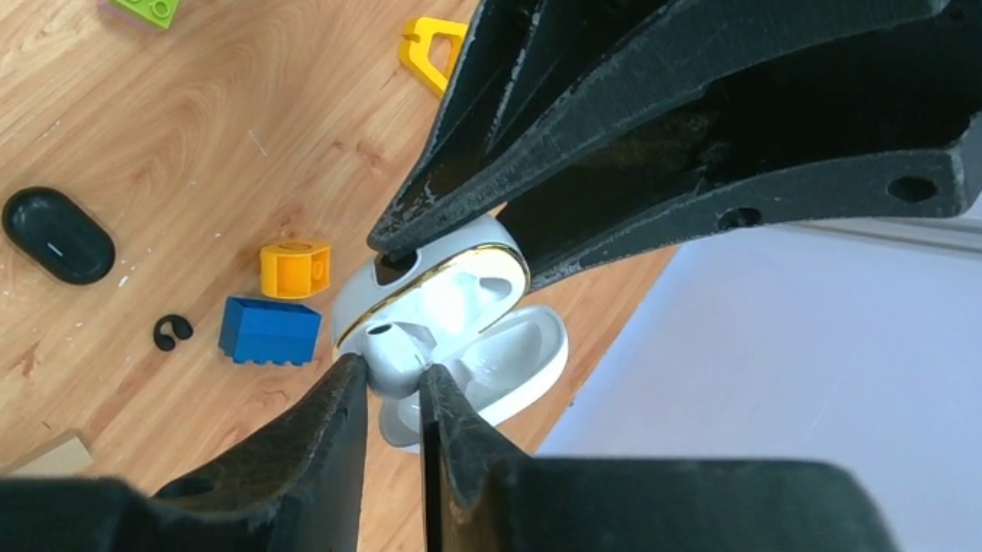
The off-center distance of the white charging case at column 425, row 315 from the gripper centerline is 0.8 cm to the right.
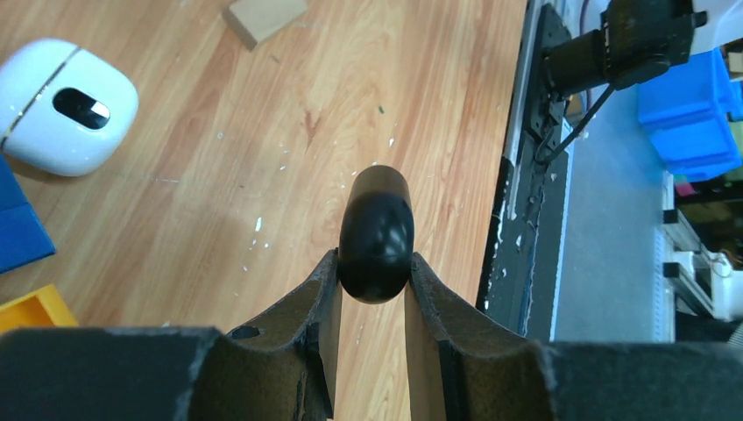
The off-center distance of the white charging case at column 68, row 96 from the gripper centerline is 12.5 cm to the left.
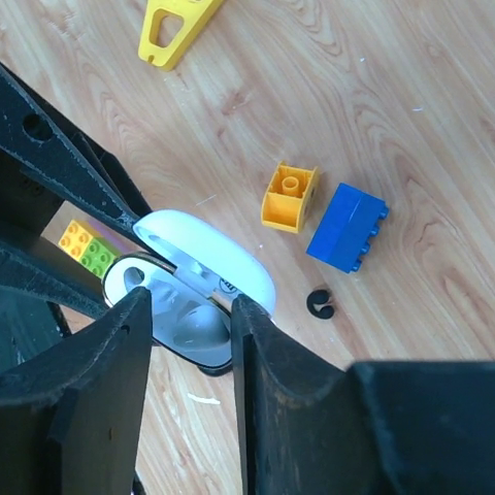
The off-center distance of the charging case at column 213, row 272 from the gripper centerline is 0.8 cm to the right.
